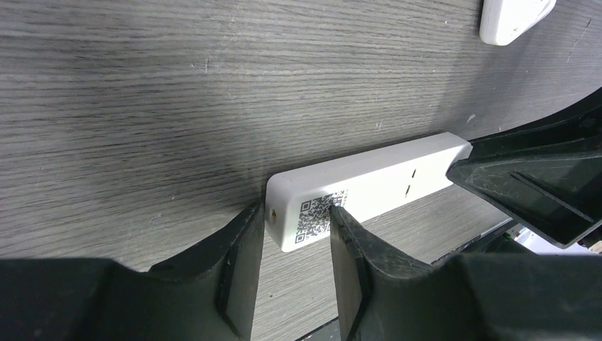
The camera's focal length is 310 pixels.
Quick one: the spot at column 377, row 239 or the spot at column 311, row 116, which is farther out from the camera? The spot at column 311, row 116
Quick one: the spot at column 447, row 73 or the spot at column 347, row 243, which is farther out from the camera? The spot at column 447, row 73
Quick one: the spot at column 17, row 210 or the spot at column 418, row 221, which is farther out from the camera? The spot at column 418, row 221
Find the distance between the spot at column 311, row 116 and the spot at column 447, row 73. 10.1cm
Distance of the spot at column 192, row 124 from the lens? 11.1cm
